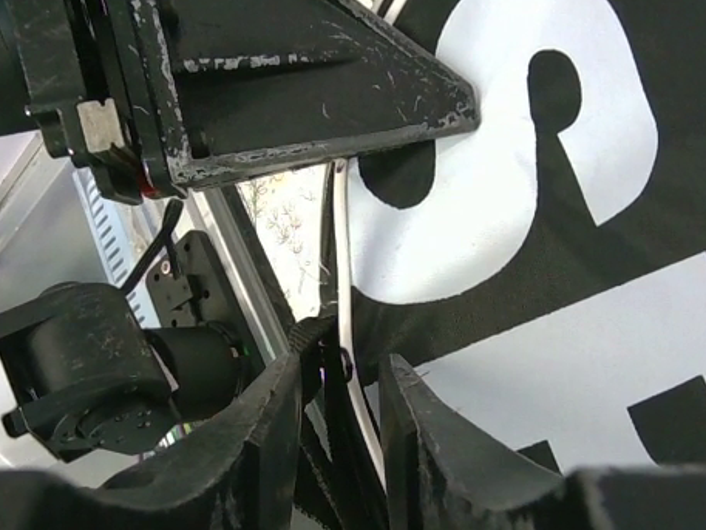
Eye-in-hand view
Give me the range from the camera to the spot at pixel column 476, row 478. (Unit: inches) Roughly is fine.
The spot at pixel column 476, row 478 has a depth from the camera of 3 inches.
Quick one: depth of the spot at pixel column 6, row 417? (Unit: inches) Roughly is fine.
The distance between the lens and the spot at pixel column 6, row 417 is 11 inches.
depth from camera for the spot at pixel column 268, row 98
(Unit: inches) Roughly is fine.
The spot at pixel column 268, row 98 is at a depth of 6 inches.
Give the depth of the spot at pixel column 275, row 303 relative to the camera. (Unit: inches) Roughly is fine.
The distance between the camera and the spot at pixel column 275, row 303 comes out to 16 inches.
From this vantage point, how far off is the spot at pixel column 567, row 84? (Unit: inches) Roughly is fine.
The camera sees the spot at pixel column 567, row 84 at a depth of 6 inches.
